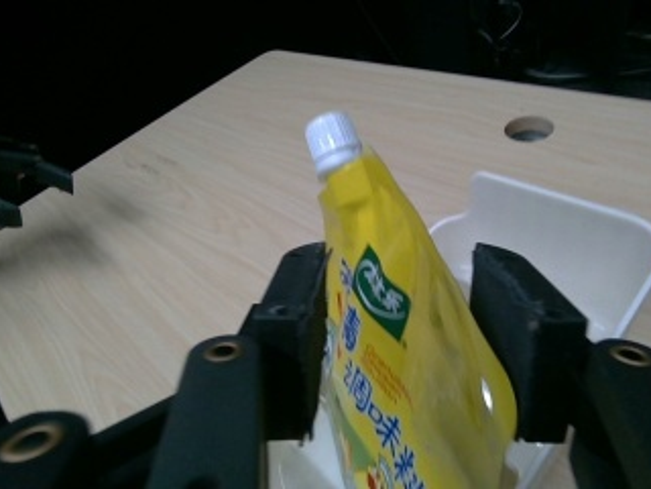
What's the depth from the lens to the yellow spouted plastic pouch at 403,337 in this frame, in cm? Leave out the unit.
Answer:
8
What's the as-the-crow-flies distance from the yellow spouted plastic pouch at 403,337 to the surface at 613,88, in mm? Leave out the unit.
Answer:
1785
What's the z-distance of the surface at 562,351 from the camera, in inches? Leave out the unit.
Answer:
3
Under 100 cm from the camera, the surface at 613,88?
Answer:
no
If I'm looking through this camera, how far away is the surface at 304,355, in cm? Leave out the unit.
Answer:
7
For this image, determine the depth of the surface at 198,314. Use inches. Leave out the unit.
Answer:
16
